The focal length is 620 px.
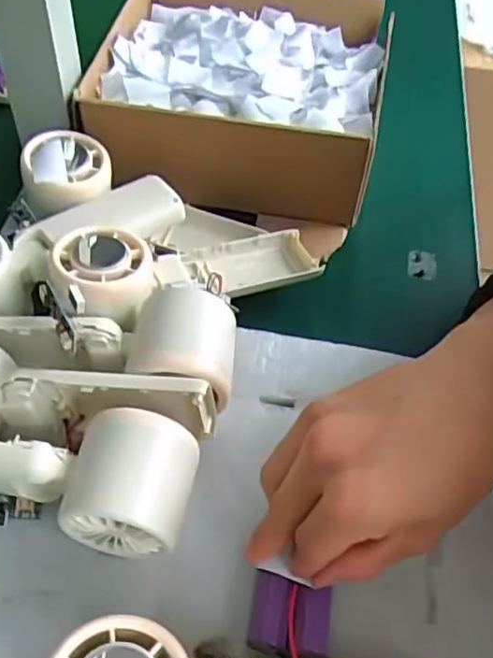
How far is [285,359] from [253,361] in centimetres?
2.1

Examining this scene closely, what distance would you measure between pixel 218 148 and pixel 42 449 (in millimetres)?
247

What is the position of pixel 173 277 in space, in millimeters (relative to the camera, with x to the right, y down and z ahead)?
(-44, -29, 375)

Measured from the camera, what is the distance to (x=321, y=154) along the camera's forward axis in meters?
0.428

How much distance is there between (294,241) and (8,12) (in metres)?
0.217

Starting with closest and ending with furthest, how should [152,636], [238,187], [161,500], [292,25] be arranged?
[152,636] < [161,500] < [238,187] < [292,25]

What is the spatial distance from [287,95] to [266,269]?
0.126 meters

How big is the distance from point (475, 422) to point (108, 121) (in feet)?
1.043

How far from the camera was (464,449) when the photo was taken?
22.5cm

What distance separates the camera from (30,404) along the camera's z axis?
1.000 ft

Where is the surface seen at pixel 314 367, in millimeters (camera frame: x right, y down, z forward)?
(41, 26, 377)

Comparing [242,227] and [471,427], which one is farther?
[242,227]

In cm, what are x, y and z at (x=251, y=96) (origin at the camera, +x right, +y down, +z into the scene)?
(0.3, -15.1, 43.6)

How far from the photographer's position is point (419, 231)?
48.1 centimetres

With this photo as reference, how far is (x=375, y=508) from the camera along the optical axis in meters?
0.214

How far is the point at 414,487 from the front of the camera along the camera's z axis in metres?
0.218

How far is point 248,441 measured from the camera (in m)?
0.337

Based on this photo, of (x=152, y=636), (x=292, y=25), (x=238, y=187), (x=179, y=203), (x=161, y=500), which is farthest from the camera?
(x=292, y=25)

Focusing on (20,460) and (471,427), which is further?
(20,460)

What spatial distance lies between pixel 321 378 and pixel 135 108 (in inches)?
8.44

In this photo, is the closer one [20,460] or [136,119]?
[20,460]

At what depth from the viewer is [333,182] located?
44.5cm

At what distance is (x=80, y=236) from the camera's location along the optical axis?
358 millimetres
